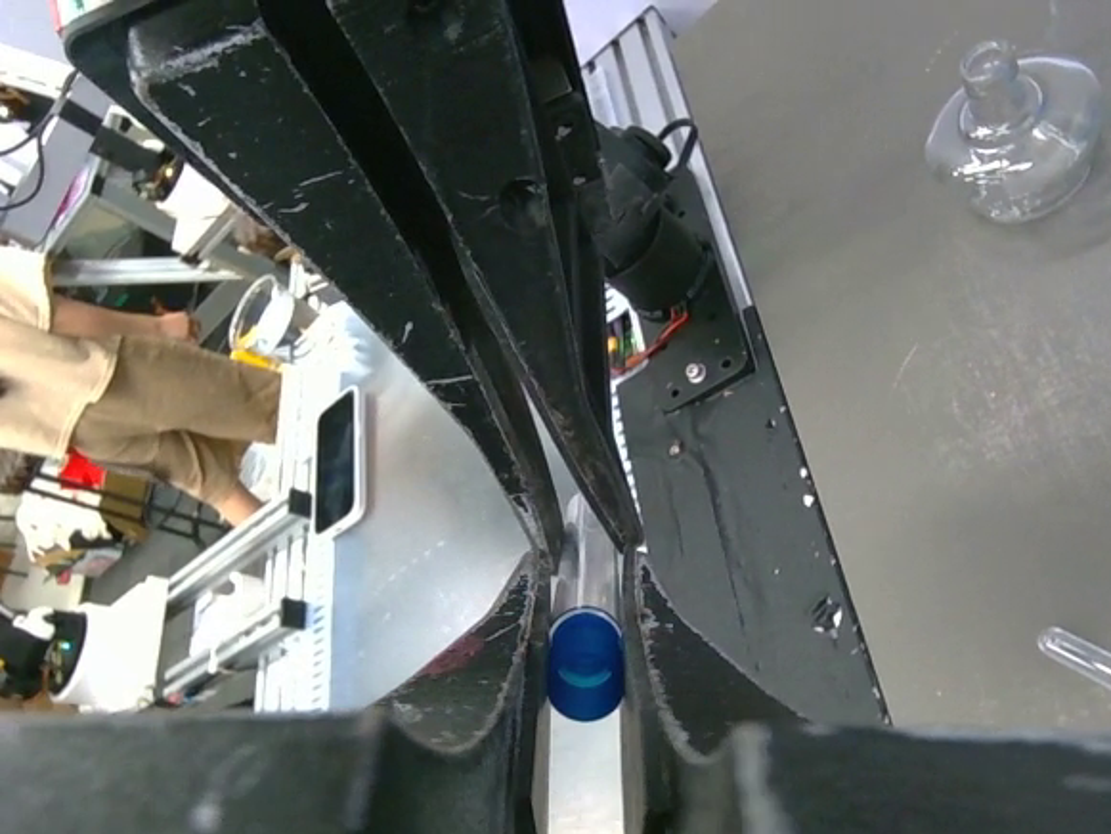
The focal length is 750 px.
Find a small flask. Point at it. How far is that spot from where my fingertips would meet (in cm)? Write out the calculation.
Where the fingertips would meet: pixel (592, 567), depth ≈ 14.9 cm
Small flask: pixel (1014, 138), depth ≈ 35.4 cm
Forward = object depth - fingertip depth = 35.4 - 14.9 = 20.5 cm
Right of the fingertips ≈ 19.6 cm
Down from the fingertips ≈ -17.6 cm
Total distance = √(forward² + right² + down²) = √(20.5² + 19.6² + (-17.6)²) = 33.4 cm
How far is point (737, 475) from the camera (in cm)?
45.7
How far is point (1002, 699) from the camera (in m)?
0.331
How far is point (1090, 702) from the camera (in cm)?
31.0
